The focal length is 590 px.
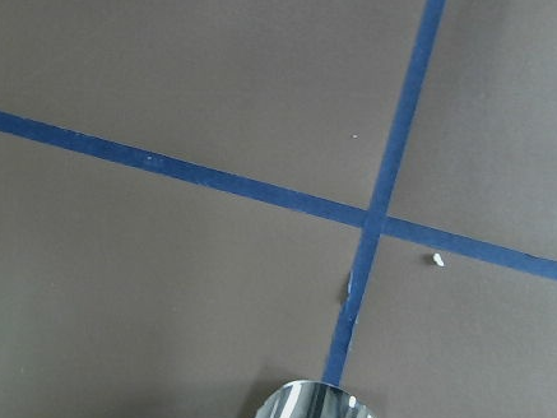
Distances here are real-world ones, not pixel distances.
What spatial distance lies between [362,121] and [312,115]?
2.7 cm

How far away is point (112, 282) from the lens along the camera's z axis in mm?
305

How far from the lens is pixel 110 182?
0.999 feet

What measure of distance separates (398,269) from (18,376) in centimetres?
20.4

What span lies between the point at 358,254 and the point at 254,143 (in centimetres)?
8.1

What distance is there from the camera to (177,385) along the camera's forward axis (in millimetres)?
306

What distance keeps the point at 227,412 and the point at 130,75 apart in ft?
0.598

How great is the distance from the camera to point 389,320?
313 millimetres

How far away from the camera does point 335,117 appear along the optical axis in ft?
1.025

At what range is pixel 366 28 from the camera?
31.3 cm

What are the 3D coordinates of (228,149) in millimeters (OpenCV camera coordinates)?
(-26, -31, 309)

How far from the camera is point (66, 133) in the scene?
30.3 centimetres

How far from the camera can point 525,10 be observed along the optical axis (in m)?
0.319

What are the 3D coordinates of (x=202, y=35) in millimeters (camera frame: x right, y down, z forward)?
(-40, -91, 308)

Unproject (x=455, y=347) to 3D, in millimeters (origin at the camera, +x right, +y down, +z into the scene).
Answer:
(95, 74, 316)

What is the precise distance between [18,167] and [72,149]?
0.028 m

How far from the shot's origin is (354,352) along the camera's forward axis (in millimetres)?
312

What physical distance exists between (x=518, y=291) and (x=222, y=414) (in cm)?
17.1
